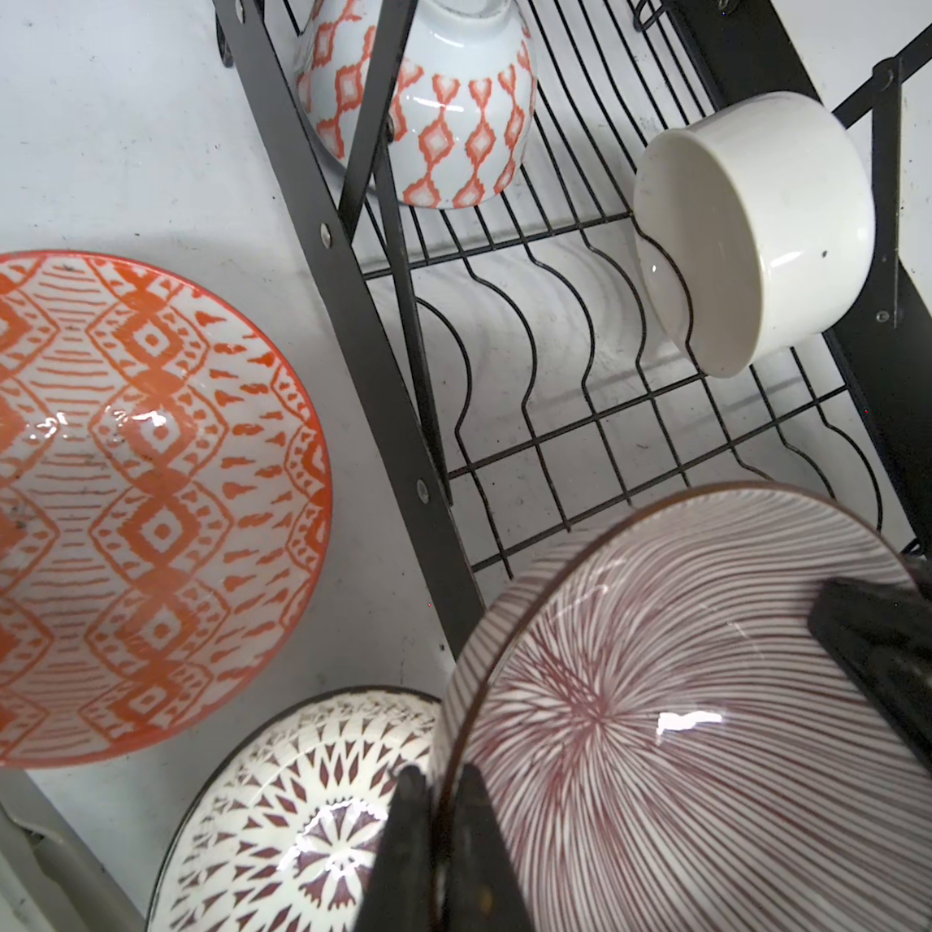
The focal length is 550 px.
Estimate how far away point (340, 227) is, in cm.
18.8
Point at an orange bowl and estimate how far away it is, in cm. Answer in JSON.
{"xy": [39, 506], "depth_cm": 16.5}
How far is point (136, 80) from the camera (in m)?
0.253
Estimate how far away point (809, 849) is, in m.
0.127
